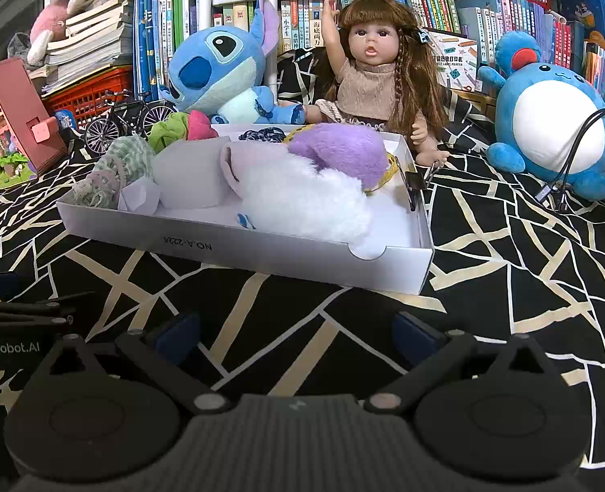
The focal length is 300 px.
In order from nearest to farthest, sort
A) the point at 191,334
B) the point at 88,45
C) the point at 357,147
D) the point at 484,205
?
the point at 191,334 < the point at 357,147 < the point at 484,205 < the point at 88,45

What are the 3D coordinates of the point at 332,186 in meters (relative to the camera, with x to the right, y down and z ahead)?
(0.019, -0.037, 0.188)

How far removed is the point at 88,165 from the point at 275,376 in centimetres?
43.4

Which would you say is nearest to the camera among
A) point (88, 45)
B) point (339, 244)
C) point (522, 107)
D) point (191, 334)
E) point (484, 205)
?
point (191, 334)

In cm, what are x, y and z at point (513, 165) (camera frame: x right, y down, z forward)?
(29.0, -10.9, 32.8)

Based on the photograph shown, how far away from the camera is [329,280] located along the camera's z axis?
175 millimetres

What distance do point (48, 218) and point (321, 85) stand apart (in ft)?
1.367

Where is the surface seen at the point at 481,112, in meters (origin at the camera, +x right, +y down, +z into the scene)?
(0.291, -0.214, 0.391)

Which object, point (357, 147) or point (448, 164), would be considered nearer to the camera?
point (357, 147)

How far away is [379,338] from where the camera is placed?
0.147 m

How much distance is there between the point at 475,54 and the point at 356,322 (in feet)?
1.647

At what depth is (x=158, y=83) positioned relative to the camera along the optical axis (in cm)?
42.2

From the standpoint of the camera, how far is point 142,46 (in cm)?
38.0

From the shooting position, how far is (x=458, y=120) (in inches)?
16.13

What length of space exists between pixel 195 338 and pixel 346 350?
0.239 feet

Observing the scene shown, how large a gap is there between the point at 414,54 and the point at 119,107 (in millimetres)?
461

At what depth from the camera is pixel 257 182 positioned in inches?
7.60

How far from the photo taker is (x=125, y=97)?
407 mm

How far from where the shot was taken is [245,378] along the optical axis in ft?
0.423

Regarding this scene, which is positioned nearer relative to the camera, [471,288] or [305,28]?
[471,288]

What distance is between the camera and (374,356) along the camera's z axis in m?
0.139

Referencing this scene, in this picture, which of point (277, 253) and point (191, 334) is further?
point (277, 253)
